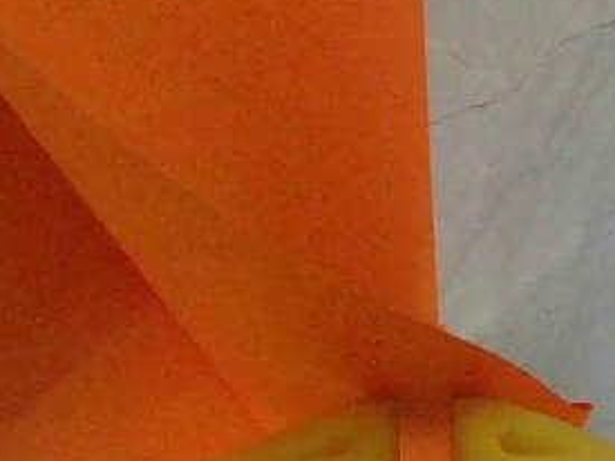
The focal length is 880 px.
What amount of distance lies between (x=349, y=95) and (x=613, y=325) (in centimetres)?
11.8

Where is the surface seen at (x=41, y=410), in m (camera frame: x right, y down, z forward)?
(-0.030, 0.020, 0.107)

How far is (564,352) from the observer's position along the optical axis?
0.195 metres

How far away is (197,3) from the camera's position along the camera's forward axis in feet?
0.328

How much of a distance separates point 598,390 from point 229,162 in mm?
138

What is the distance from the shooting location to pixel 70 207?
0.327ft

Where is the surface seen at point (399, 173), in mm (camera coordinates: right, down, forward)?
(14, -9, 135)

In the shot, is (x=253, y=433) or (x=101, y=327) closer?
(x=101, y=327)

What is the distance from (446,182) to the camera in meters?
0.147

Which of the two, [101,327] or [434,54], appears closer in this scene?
[101,327]

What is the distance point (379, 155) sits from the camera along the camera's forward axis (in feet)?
0.427

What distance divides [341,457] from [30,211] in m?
0.043

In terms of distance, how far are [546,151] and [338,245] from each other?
5.6 cm

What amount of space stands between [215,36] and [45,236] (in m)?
0.029

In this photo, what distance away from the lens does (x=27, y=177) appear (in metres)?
0.095

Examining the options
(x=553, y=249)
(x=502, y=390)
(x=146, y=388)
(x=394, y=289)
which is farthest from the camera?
(x=553, y=249)

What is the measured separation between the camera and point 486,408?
8.7cm

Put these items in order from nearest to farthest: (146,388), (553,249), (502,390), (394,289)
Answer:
(502,390), (146,388), (394,289), (553,249)

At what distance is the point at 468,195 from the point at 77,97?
0.078m

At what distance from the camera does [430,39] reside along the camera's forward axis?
133 millimetres

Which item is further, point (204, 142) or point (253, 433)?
point (253, 433)

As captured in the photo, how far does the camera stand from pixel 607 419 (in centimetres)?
22.1

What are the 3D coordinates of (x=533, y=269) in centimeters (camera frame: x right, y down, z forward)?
(4.5, 0.8, 17.5)
